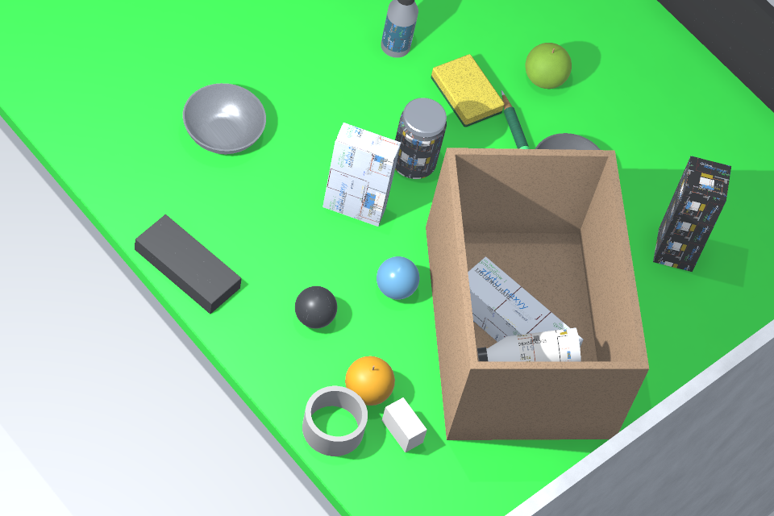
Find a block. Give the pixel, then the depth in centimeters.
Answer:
(404, 425), 312.6 centimeters

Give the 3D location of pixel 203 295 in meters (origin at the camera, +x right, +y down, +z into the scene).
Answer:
(-0.278, 0.057, 3.212)

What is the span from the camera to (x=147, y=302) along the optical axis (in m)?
4.073

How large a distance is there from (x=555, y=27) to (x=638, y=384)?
0.807m

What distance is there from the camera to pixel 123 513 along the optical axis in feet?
12.574

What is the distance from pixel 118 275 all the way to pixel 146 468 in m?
0.417

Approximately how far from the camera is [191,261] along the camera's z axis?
3.241 m

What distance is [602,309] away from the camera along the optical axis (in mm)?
3246

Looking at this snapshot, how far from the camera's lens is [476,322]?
3.280 metres

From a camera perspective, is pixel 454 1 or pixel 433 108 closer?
pixel 433 108

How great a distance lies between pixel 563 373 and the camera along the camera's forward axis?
3019 millimetres

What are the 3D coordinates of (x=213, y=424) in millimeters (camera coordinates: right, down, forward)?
(-324, 311, 3952)

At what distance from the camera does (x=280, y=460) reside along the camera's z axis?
12.893ft

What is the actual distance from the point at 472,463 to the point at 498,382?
184mm

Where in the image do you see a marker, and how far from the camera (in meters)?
[514,124], 3.480 meters

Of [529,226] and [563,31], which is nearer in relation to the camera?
[529,226]

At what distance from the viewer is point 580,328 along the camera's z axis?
3.303 metres

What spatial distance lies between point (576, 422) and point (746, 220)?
0.530 meters

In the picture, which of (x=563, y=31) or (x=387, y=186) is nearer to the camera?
(x=387, y=186)
